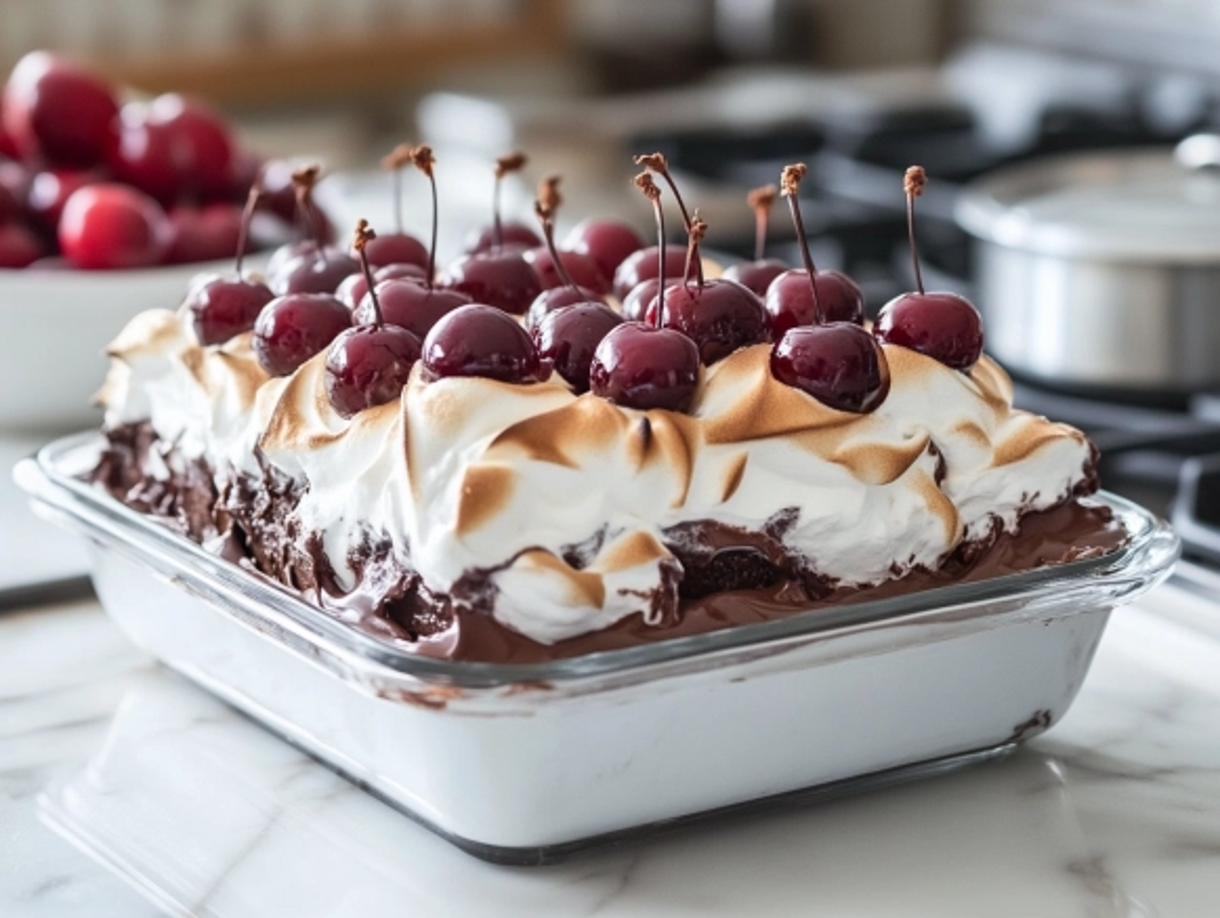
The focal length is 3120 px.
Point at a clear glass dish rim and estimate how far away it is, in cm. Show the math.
Pixel: (471, 675)
Endpoints: (34, 498), (1160, 574)
Size in the image = sqrt((1160 - 34)**2 + (574 - 498)**2) = 1129 px
Physical size ~ 23.9 cm
Depth = focal length * physical size / size in the image = 3120 * 23.9 / 1129 = 66.0 cm
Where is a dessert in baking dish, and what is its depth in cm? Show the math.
Pixel: (591, 450)
Endpoints: (112, 433), (1095, 459)
Size in the image = sqrt((1095 - 112)**2 + (459 - 433)**2) = 983 px
Physical size ~ 20.8 cm
Depth = focal length * physical size / size in the image = 3120 * 20.8 / 983 = 66.0 cm
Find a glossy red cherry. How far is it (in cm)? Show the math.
Pixel: (481, 347)
Endpoints: (425, 339), (549, 370)
Size in the image = sqrt((549 - 425)**2 + (370 - 339)**2) = 128 px
Physical size ~ 2.7 cm
Depth = focal length * physical size / size in the image = 3120 * 2.7 / 128 = 65.8 cm
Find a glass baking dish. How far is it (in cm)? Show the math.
Pixel: (614, 702)
Endpoints: (110, 610), (1067, 702)
Size in the image = sqrt((1067 - 110)**2 + (702 - 610)**2) = 961 px
Physical size ~ 20.0 cm
Depth = focal length * physical size / size in the image = 3120 * 20.0 / 961 = 64.9 cm
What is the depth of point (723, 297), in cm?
68.3
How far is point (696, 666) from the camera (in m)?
0.620
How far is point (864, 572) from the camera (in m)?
0.658
